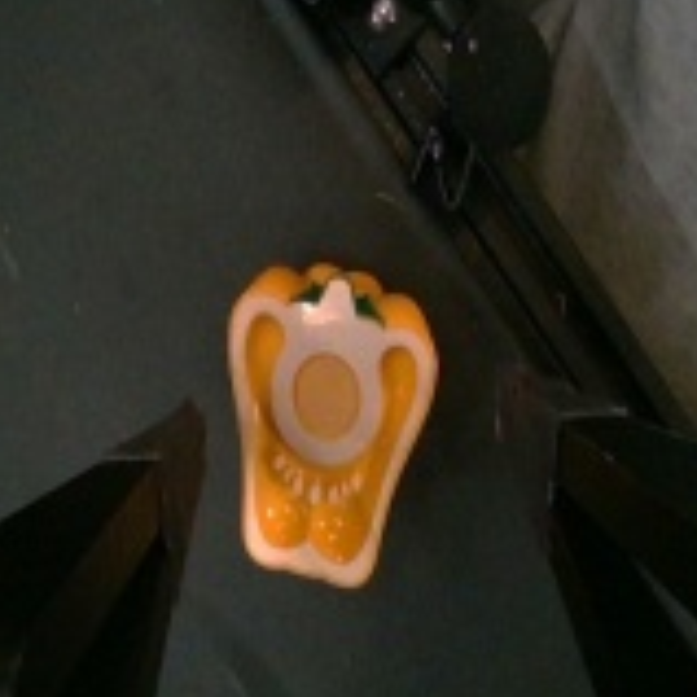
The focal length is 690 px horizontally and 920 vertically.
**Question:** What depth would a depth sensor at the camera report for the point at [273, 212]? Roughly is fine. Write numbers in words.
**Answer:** one hundred ninety-one millimetres

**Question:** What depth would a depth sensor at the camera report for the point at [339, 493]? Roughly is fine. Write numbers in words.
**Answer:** one hundred seventy-four millimetres

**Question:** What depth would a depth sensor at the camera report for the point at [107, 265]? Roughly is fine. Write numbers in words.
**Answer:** one hundred ninety-three millimetres

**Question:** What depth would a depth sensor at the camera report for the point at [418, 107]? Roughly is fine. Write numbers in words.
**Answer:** one hundred eighty-nine millimetres

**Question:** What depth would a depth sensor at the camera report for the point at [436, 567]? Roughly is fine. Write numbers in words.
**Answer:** one hundred ninety-nine millimetres

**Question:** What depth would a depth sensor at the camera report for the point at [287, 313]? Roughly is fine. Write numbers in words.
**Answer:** one hundred sixty-five millimetres

